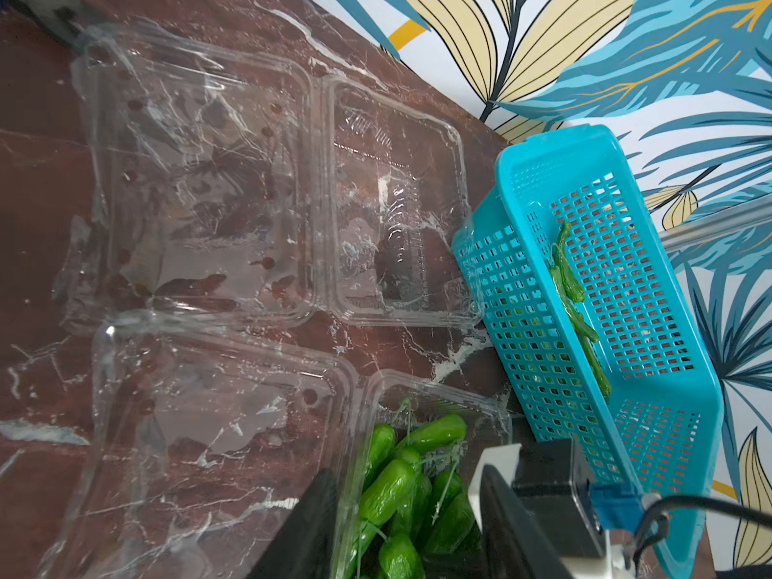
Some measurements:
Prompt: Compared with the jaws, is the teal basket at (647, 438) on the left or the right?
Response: Right.

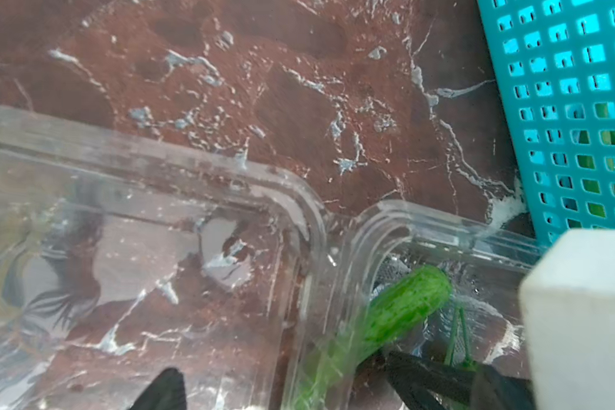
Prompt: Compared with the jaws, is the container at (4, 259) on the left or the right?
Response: Left.

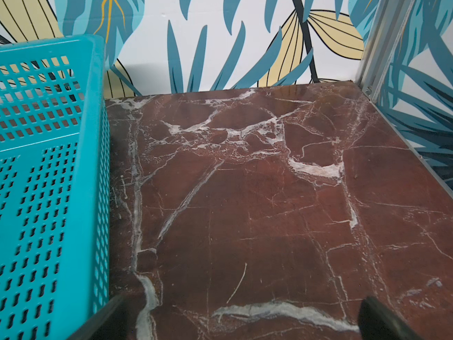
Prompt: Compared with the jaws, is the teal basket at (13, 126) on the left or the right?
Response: Left.

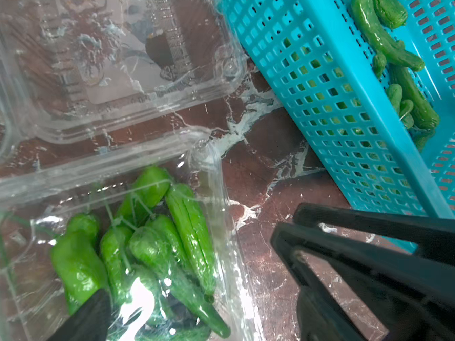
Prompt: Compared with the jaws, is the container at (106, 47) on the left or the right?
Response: Left.

